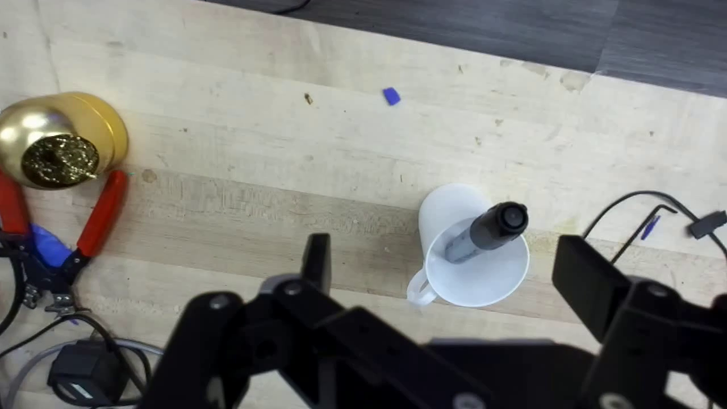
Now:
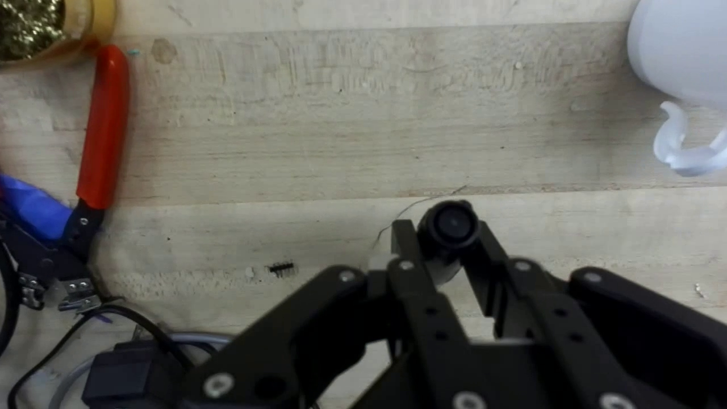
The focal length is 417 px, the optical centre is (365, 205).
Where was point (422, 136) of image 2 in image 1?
[296, 248]
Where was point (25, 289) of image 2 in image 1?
[27, 294]
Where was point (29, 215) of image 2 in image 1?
[42, 250]
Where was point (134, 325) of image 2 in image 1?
[92, 329]
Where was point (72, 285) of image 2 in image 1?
[59, 297]
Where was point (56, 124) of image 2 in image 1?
[74, 201]
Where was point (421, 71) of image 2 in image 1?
[298, 213]
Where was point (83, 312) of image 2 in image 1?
[61, 316]
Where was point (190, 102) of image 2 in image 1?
[159, 205]
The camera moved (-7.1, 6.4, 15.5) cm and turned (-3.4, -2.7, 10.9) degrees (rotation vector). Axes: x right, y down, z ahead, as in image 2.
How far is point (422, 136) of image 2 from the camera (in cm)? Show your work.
In image 1: (296, 248)
Lens distortion: small
Without the rotation = (296, 248) rotated by (3.4, 2.7, -10.9) degrees = (323, 233)
Disparity in x = 323 - 422 = -99 px
Pixels from centre = 323 - 365 = -42 px
Depth = (focal length · move right - pixels from centre · move ahead) / disparity = (417 · (-7.1) - (-42) · 15.5) / (-99) = (-2960.7 - (-651)) / (-99) = -2309.7 / (-99) = 23.3 cm
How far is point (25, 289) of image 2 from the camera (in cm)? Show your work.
In image 1: (27, 294)
Lens distortion: small
Without the rotation = (27, 294) rotated by (3.4, 2.7, -10.9) degrees = (82, 323)
Disparity in x = 82 - 25 = 57 px
Pixels from centre = 82 - 365 = -283 px
Depth = (focal length · move right - pixels from centre · move ahead) / disparity = (417 · (-7.1) - (-283) · 15.5) / 57 = (-2960.7 - (-4386.5)) / 57 = 1425.8 / 57 = 25.0 cm
